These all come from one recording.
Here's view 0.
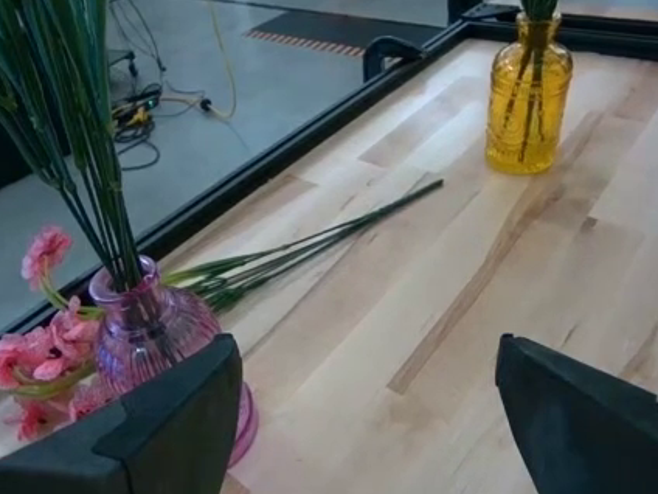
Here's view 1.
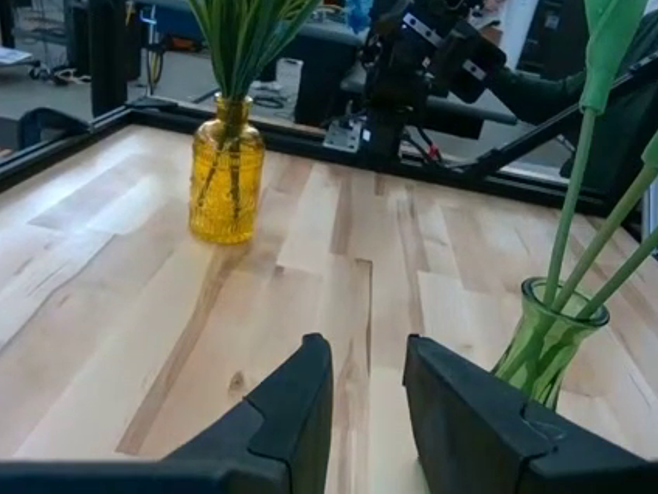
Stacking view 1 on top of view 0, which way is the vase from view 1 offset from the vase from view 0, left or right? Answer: left
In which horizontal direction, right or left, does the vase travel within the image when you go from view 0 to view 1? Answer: left
